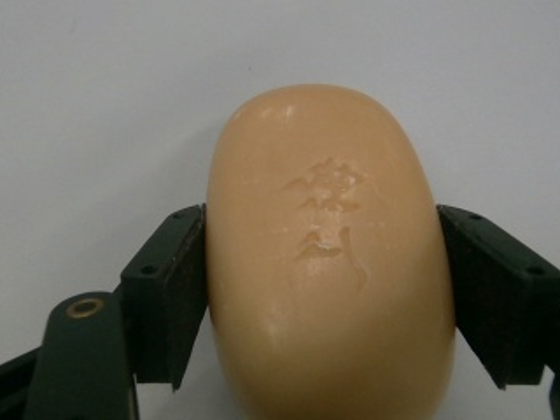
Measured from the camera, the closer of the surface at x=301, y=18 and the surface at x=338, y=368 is the surface at x=338, y=368.
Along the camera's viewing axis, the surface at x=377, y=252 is 7.7 cm out.
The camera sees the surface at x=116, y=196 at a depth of 13.4 cm.
